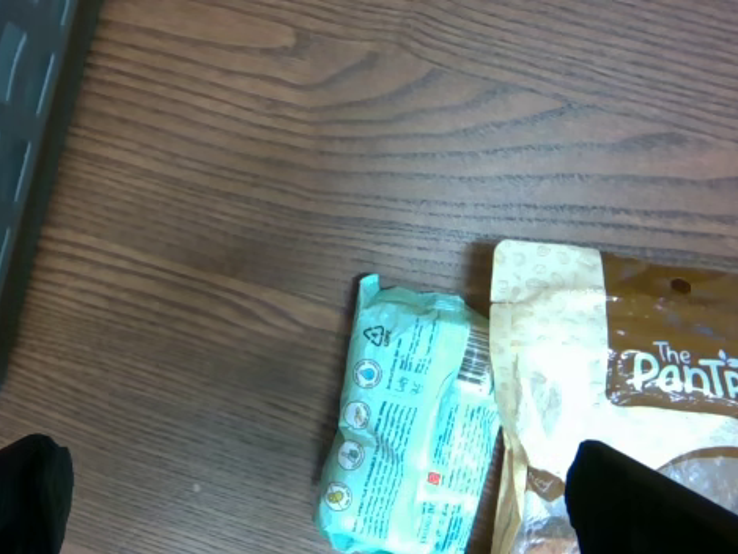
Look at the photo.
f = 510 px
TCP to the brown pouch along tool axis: 9.5cm
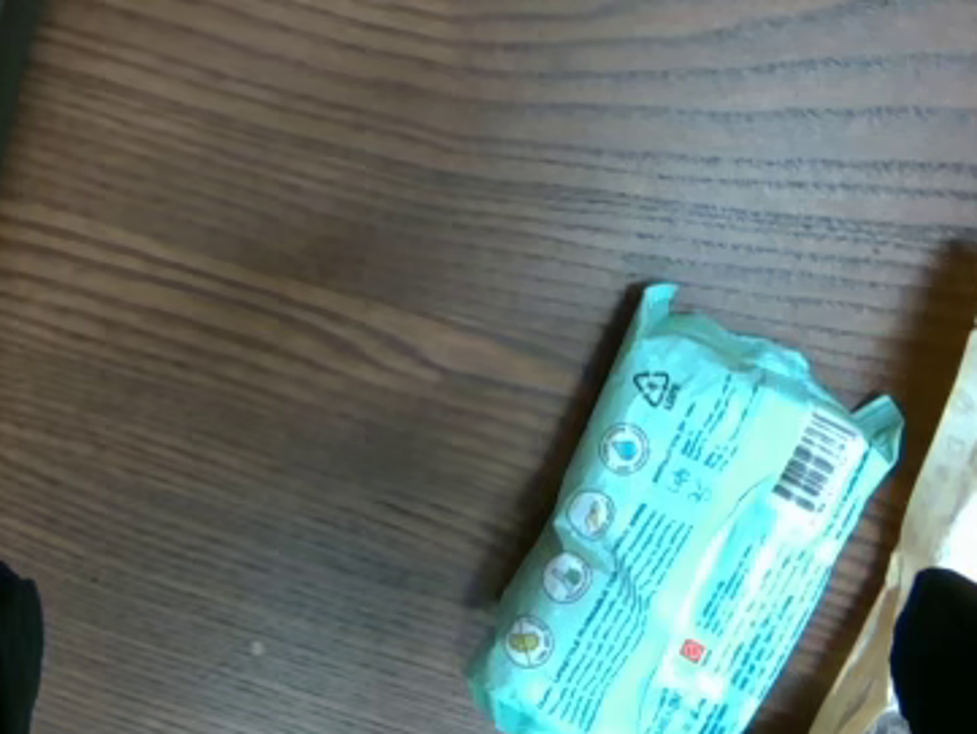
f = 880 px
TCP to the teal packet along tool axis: 10.0cm
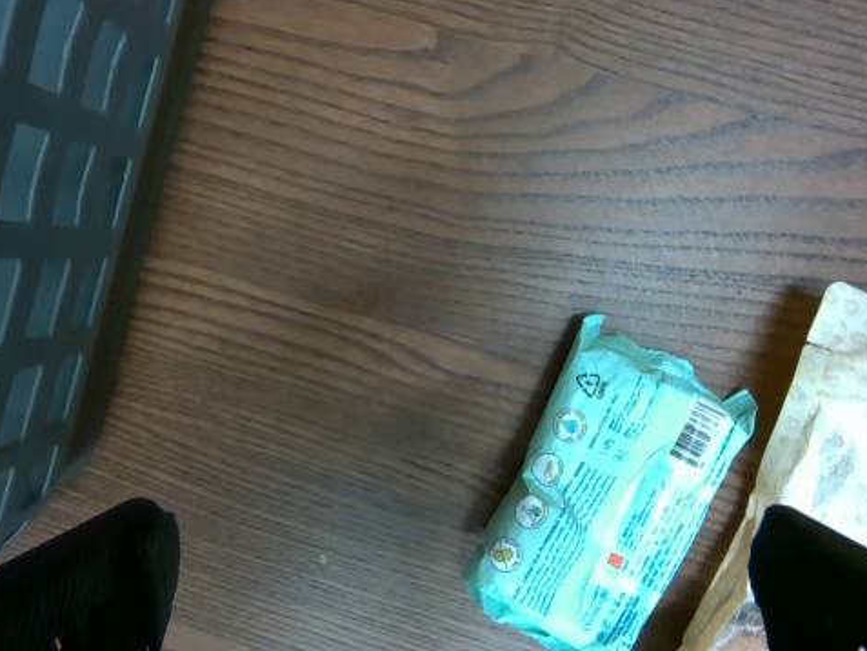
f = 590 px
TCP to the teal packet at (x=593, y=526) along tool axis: 10.0cm
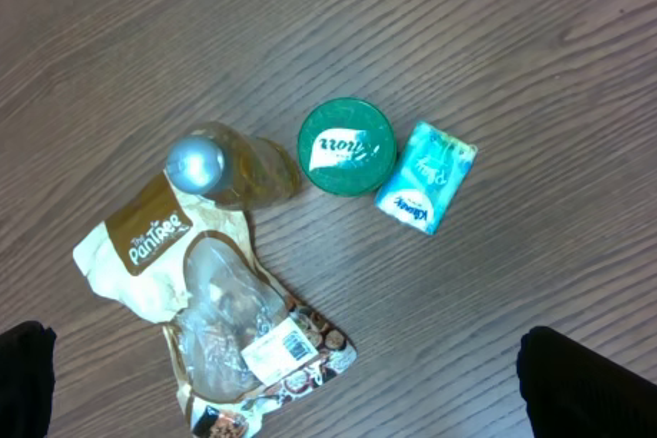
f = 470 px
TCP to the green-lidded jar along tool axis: 20.9cm
